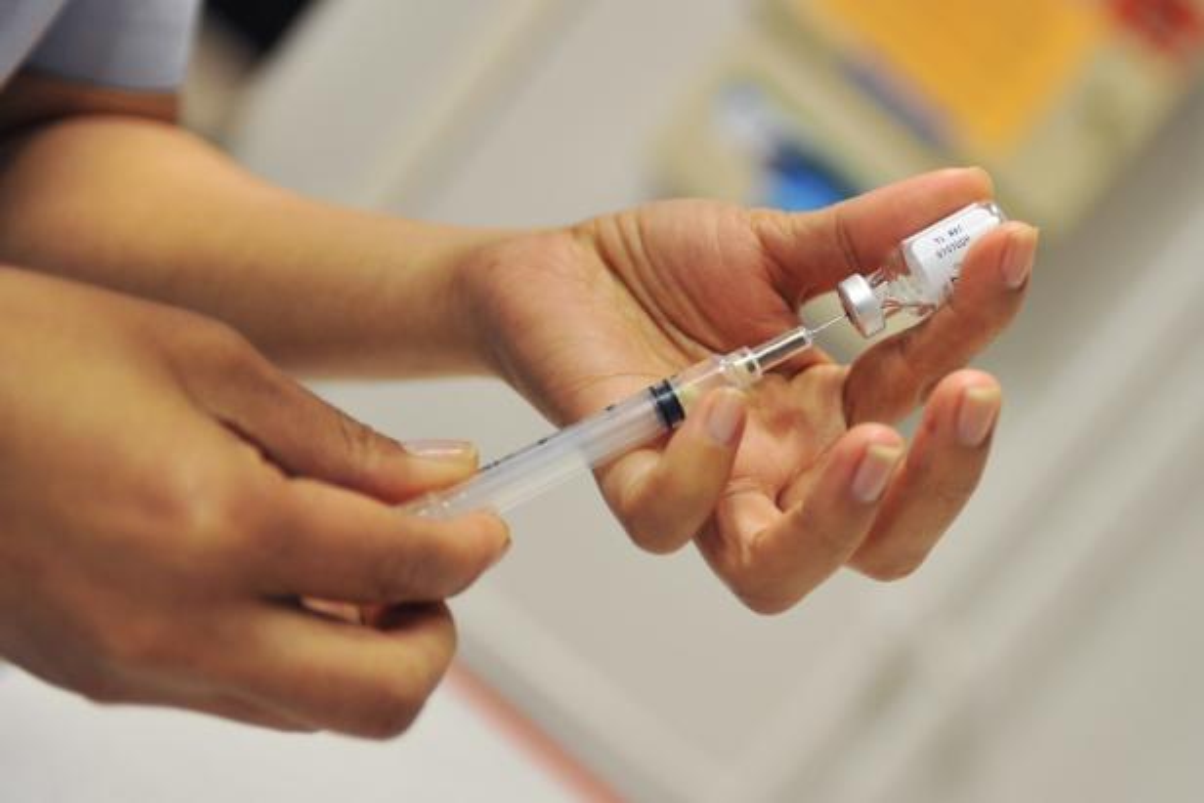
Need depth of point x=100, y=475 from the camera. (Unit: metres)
0.257 m from the camera.
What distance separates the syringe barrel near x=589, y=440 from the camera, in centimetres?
33.8 cm from the camera.
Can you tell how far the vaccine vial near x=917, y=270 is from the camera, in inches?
Depth: 13.1 in.
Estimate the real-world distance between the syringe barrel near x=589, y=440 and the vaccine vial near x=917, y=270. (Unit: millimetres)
Approximately 67 mm.
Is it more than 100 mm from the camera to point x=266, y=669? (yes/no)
Yes
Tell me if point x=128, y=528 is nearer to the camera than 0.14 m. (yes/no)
No
